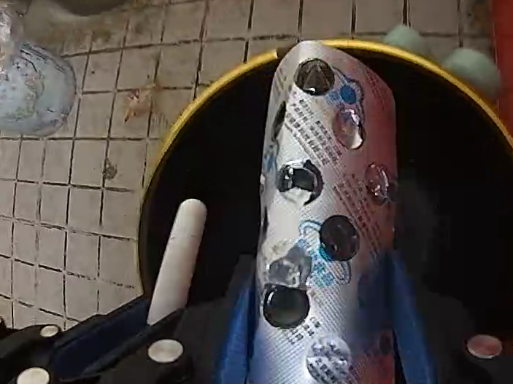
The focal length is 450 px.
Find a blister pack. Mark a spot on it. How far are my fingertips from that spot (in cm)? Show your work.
Where the fingertips would meet: at (327, 283), depth ≈ 12.9 cm
Blister pack: at (323, 248), depth ≈ 11.1 cm
Ahead = object depth − fingertip depth = 11.1 − 12.9 = -1.8 cm
Right of the fingertips ≈ -0.1 cm
Down from the fingertips ≈ -1.4 cm
Distance = √(ahead² + right² + down²) = √((-1.8)² + (-0.1)² + (-1.4)²) = 2.3 cm
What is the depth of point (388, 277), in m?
0.117
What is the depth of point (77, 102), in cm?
87.1
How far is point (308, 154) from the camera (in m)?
0.120
